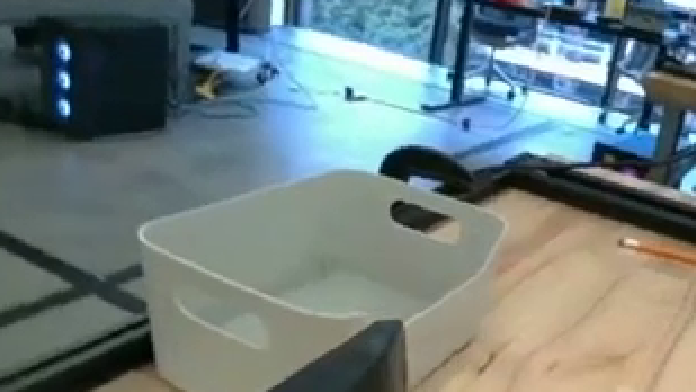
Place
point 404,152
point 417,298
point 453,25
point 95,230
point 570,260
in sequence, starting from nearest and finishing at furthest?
point 417,298 < point 570,260 < point 404,152 < point 95,230 < point 453,25

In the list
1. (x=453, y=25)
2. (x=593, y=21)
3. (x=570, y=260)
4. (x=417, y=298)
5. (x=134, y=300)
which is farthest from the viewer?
(x=453, y=25)

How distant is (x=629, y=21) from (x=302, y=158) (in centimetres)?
209.3

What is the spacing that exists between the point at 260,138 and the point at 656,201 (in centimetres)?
308.1

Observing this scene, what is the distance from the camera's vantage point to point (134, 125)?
11.725 feet

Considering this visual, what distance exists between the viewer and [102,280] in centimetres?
226.8

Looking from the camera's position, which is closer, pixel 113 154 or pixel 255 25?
pixel 113 154

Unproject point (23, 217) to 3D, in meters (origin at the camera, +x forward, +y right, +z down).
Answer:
(2.630, -1.029, 0.074)

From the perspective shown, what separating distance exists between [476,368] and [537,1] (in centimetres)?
432.2

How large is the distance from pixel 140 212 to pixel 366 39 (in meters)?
2.803

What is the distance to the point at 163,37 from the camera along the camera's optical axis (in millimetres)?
3514

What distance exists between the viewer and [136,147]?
3.432 metres

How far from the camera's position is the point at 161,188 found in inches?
117.95

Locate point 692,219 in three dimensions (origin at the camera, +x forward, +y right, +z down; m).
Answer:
(0.725, 0.366, 0.024)

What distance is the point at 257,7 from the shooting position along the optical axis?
17.721 feet

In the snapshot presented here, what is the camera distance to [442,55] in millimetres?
4954

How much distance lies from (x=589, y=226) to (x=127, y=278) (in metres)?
1.813

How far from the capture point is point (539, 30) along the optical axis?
4.604 meters

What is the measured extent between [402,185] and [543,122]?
436.1cm

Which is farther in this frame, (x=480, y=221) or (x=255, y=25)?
(x=255, y=25)

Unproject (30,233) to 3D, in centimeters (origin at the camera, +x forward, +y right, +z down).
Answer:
(252.3, -96.9, 12.0)

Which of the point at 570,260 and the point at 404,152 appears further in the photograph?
the point at 404,152

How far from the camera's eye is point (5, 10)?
10.845 ft
